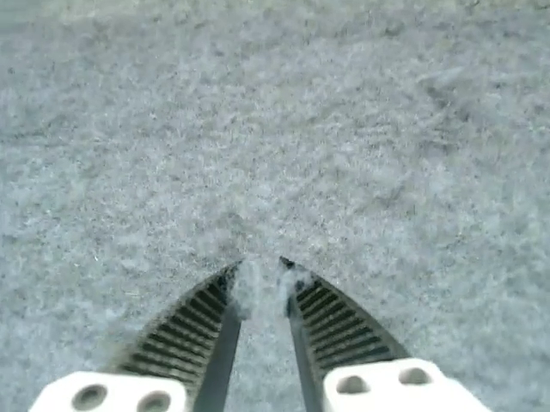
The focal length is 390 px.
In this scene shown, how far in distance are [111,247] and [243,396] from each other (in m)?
0.093

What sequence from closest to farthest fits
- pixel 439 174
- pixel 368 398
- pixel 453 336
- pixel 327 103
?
pixel 368 398 → pixel 453 336 → pixel 439 174 → pixel 327 103

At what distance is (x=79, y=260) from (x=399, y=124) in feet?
0.582

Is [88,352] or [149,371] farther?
[88,352]

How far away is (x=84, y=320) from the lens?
0.177 metres

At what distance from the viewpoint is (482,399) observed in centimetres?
15.7

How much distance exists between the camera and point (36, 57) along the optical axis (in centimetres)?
24.3

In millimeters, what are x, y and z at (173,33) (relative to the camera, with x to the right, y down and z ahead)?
(-64, -107, 244)

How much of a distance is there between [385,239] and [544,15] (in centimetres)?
18.1

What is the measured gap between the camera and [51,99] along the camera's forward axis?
0.228 metres

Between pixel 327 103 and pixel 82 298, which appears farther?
pixel 327 103

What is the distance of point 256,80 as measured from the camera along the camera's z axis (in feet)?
0.743

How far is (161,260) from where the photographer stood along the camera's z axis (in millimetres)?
186

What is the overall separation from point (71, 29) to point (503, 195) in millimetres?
273

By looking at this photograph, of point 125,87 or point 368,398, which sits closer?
point 368,398

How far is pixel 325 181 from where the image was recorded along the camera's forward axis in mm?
198

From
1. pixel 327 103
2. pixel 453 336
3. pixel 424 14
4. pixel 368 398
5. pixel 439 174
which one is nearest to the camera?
pixel 368 398

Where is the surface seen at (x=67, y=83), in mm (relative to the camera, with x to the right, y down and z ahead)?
(-124, -72, 233)

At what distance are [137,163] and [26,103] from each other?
0.084 meters

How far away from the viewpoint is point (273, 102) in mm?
219

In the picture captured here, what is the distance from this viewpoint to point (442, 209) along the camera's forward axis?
0.621 feet

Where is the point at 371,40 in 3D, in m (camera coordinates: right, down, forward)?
(0.058, -0.098, 0.234)

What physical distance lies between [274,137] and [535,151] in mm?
134
